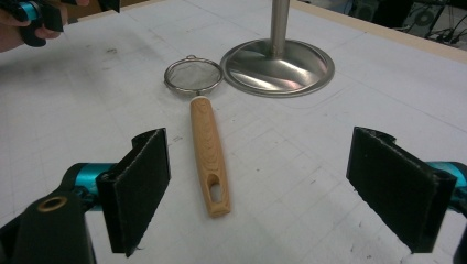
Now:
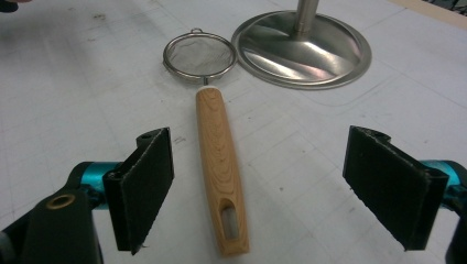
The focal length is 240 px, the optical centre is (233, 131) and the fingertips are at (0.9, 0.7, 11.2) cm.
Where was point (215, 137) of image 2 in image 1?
[204, 132]
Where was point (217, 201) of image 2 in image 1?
[206, 176]
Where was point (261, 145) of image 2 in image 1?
[243, 139]
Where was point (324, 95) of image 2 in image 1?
[294, 100]
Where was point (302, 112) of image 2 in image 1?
[276, 114]
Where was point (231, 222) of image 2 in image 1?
[217, 193]
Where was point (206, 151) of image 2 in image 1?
[197, 142]
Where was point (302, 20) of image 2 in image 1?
[275, 44]
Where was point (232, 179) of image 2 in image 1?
[218, 161]
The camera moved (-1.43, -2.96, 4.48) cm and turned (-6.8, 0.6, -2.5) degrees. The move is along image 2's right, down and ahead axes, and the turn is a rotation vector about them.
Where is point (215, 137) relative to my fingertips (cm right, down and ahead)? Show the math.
Same point in image 1: (204, 132)
Lens distortion: small
Corrected for the turn = (204, 132) rotated by (6.8, -0.6, 2.5) degrees = (202, 102)
Parallax in y = 102 - 137 = -35 px
Pixels from centre = 102 - 131 = -29 px
Depth = (focal length · move down - pixels from centre · move ahead) / parallax = (240 · (-2.96) - (-29) · 4.48) / (-35) = (-710.4 - (-129.92)) / (-35) = -580.48 / (-35) = 16.6 cm
Right of the camera = (x - centre x) · depth / focal length = (215 - 233) · 16.6 / 240 = -1.2 cm
Down from the camera = (y - centre y) · depth / focal length = (137 - 131) · 16.6 / 240 = 0.4 cm
Offset = (right, down, depth) - fingertips = (-1.2, 0.4, 16.6) - (0.9, 0.7, 11.2) = (-2.1, -0.3, 5.4) cm
Between the fingers? no
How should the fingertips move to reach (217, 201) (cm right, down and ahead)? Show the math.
Same point in image 1: (206, 176)
Lens distortion: small
Corrected for the turn = (206, 176) rotated by (6.8, -0.6, 2.5) degrees = (203, 146)
Parallax in y = 146 - 201 = -55 px
Pixels from centre = 146 - 131 = 15 px
Depth = (focal length · move down - pixels from centre · move ahead) / parallax = (240 · (-2.96) - 15 · 4.48) / (-55) = (-710.4 - 67.2) / (-55) = -777.6 / (-55) = 14.1 cm
Right of the camera = (x - centre x) · depth / focal length = (217 - 233) · 14.1 / 240 = -0.9 cm
Down from the camera = (y - centre y) · depth / focal length = (201 - 131) · 14.1 / 240 = 4.1 cm
Offset = (right, down, depth) - fingertips = (-0.9, 4.1, 14.1) - (0.9, 0.7, 11.2) = (-1.8, 3.4, 2.9) cm
Between the fingers? no
